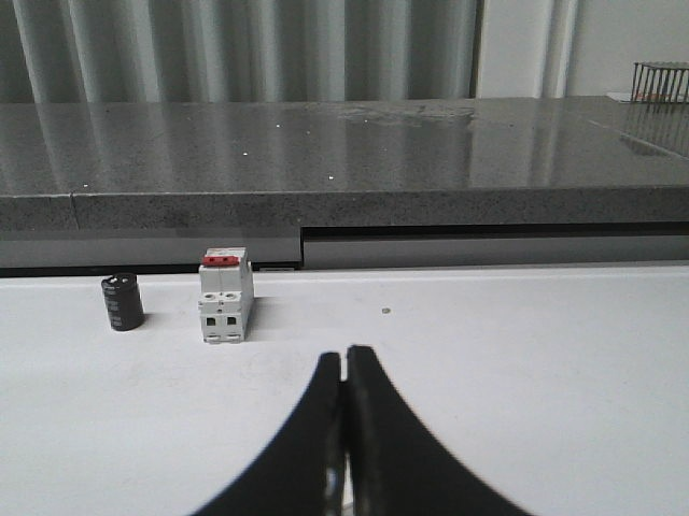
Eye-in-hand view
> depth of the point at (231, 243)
around 22.8 in
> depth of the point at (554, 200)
around 21.8 in
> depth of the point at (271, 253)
around 23.1 in
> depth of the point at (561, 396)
around 15.7 in
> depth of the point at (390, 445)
around 3.0 in
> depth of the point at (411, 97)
around 42.0 in
